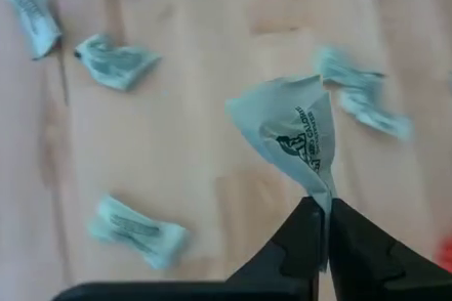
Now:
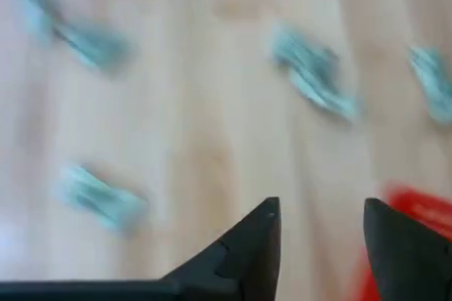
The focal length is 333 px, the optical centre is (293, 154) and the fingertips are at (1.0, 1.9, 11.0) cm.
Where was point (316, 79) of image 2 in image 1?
[366, 100]
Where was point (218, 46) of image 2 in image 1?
[256, 63]
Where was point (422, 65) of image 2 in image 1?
out of view
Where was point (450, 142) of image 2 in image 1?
out of view
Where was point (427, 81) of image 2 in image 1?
out of view
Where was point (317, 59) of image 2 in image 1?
[364, 80]
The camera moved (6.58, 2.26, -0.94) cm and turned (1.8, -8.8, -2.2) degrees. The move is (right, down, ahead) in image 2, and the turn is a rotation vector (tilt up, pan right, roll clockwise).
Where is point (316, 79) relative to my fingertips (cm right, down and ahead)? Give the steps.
Same point in image 1: (366, 100)
Lens distortion: small
Without the rotation = (366, 100) rotated by (-1.8, 8.8, 2.2) degrees = (423, 112)
Disparity in x = 423 - 316 = 107 px
Pixels from centre = 423 - 293 = 130 px
Depth = (focal length * move right - pixels from centre * move ahead) / disparity = (333 * 6.58 - 130 * (-0.94)) / 107 = (2191.14 - (-122.2)) / 107 = 2313.34 / 107 = 21.6 cm
Right of the camera = (x - centre x) * depth / focal length = (316 - 293) * 21.6 / 333 = 1.5 cm
Down from the camera = (y - centre y) * depth / focal length = (79 - 154) * 21.6 / 333 = -4.9 cm
From the fingertips = (right, down, depth) - fingertips = (1.5, -4.9, 21.6) - (1.0, 1.9, 11.0) = (0.5, -6.8, 10.6) cm
Between the fingers? no
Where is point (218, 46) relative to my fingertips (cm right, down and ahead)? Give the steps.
Same point in image 1: (256, 63)
Lens distortion: small
Without the rotation = (256, 63) rotated by (-1.8, 8.8, 2.2) degrees = (311, 74)
Disparity in x = 311 - 218 = 93 px
Pixels from centre = 311 - 293 = 18 px
Depth = (focal length * move right - pixels from centre * move ahead) / disparity = (333 * 6.58 - 18 * (-0.94)) / 93 = (2191.14 - (-16.92)) / 93 = 2208.06 / 93 = 23.7 cm
Right of the camera = (x - centre x) * depth / focal length = (218 - 293) * 23.7 / 333 = -5.3 cm
Down from the camera = (y - centre y) * depth / focal length = (46 - 154) * 23.7 / 333 = -7.7 cm
From the fingertips = (right, down, depth) - fingertips = (-5.3, -7.7, 23.7) - (1.0, 1.9, 11.0) = (-6.3, -9.6, 12.7) cm
Between the fingers? no
